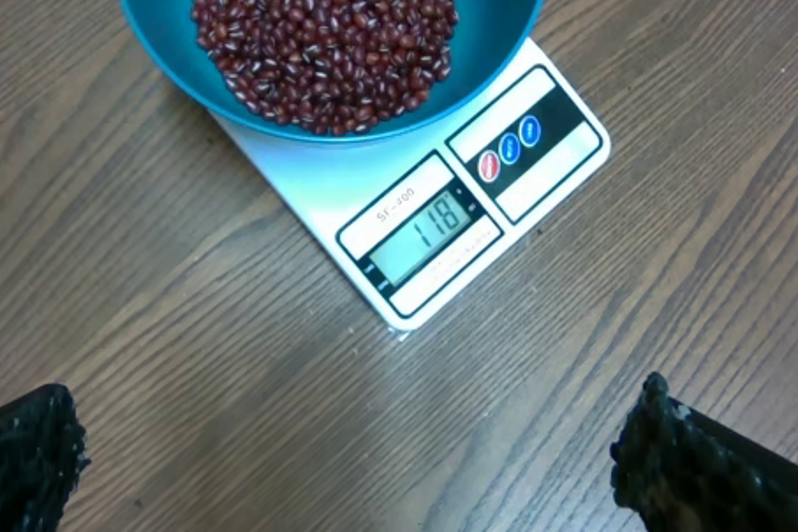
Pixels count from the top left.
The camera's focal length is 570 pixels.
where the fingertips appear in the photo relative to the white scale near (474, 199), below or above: Below.
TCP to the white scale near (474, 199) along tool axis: 7.6 in.
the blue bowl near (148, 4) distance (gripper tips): 7.7 in.
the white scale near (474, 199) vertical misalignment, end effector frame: 1.9 in down.
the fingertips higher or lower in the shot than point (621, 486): Higher.
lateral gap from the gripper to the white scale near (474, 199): 2.2 in to the right.
